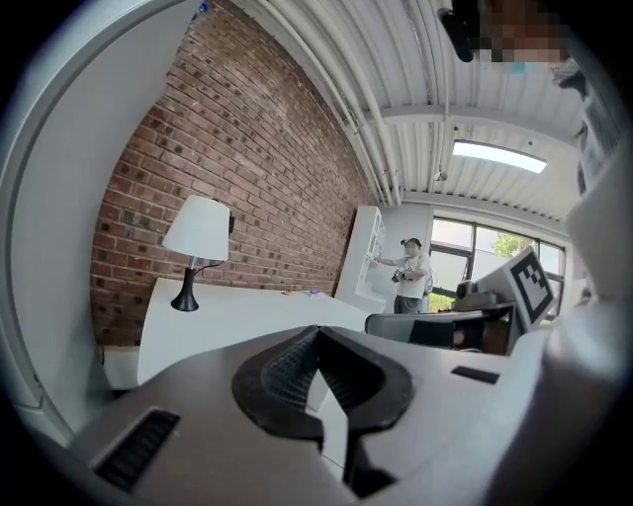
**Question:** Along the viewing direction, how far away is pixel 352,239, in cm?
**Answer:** 196.0cm

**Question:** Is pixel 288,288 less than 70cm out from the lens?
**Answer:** No

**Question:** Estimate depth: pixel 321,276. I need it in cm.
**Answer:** 168.3cm

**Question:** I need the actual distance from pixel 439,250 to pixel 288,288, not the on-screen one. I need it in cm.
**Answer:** 314.1cm

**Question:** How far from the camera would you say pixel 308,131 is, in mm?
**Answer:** 1076mm

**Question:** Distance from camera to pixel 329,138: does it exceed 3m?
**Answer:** No

